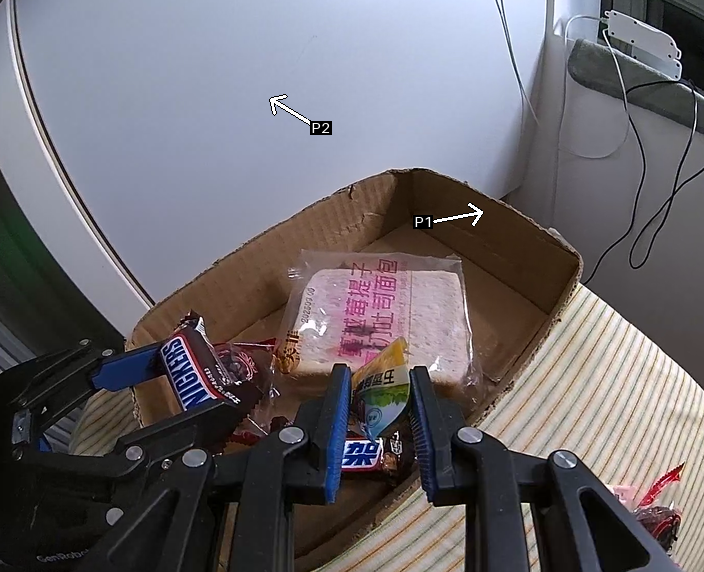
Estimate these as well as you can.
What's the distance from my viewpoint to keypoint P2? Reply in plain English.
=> Maybe 20.9cm.
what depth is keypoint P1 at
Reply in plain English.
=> Estimated at 21.6cm.
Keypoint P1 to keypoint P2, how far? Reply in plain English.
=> Close to 18.3cm.
